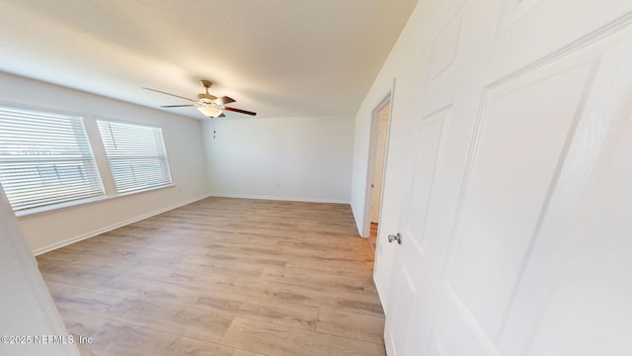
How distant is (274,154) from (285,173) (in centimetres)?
57

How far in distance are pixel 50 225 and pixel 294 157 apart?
3917mm

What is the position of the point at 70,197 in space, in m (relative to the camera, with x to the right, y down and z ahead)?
(-3.68, 0.29, 2.67)

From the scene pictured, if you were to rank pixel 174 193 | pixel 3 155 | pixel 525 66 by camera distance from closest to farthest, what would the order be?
pixel 525 66
pixel 3 155
pixel 174 193

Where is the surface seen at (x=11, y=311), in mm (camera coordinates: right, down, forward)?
(-891, 392, 522)

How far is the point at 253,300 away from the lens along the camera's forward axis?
1697 mm

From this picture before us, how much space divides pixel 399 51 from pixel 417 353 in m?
1.85

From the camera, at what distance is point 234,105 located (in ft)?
11.1

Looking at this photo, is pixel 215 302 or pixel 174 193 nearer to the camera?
pixel 215 302

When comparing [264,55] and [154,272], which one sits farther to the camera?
[154,272]

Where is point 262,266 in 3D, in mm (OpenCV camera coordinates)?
(-652, 1071, 2162)

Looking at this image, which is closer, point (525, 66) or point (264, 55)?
point (525, 66)

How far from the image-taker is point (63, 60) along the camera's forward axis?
176 cm

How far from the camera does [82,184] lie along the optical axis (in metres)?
2.79

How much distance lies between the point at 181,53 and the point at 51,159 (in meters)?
2.76

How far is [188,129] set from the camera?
14.6ft

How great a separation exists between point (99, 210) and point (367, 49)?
4.54 m

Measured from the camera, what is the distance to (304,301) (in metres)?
1.68

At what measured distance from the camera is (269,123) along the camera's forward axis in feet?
14.5

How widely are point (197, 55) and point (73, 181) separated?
9.96ft

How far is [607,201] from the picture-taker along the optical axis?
10.0 inches

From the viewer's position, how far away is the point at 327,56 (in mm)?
1619

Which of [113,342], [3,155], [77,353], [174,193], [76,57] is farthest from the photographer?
[174,193]
